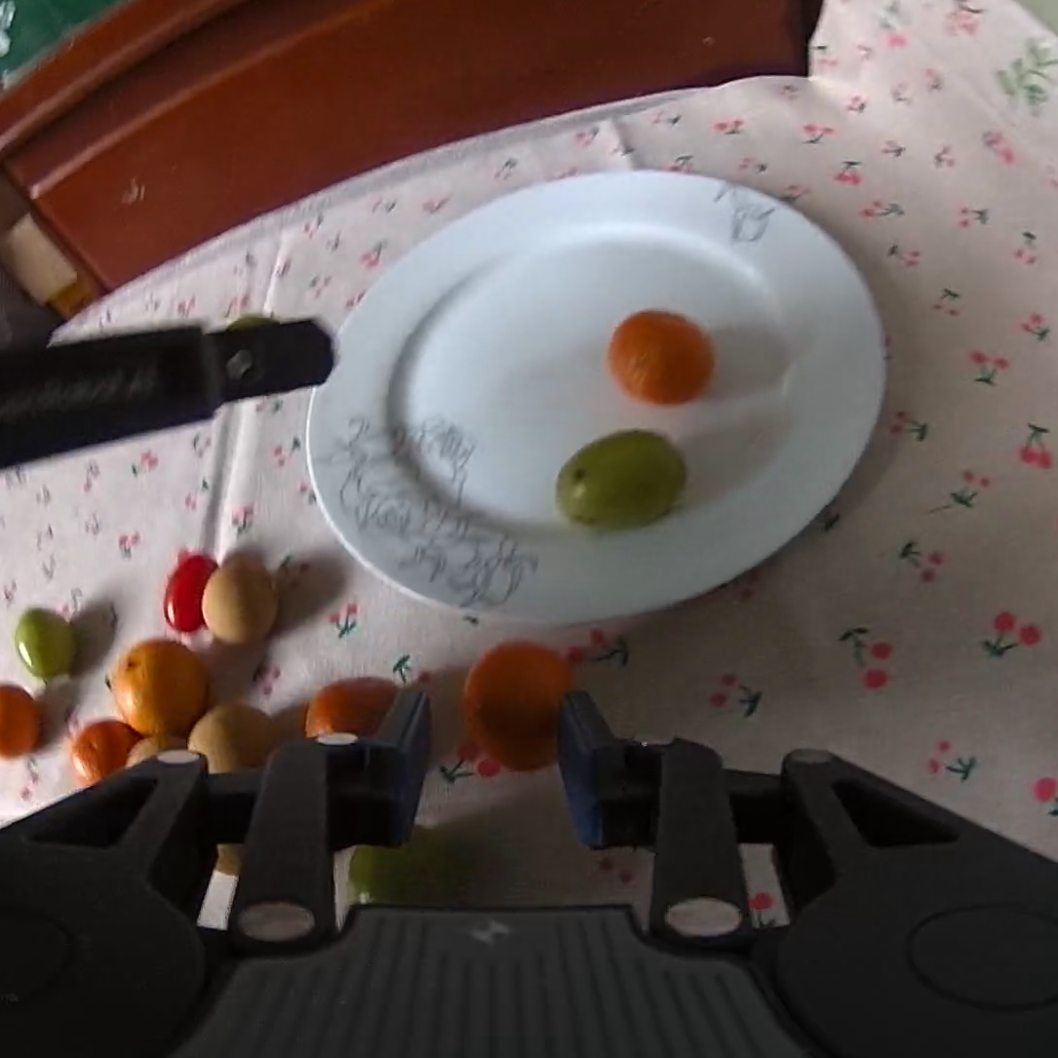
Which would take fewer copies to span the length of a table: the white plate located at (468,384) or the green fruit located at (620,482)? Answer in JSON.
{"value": "the white plate"}
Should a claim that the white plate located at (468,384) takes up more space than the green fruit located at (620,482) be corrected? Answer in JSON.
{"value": "no"}
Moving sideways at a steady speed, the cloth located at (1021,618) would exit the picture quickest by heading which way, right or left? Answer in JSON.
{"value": "right"}
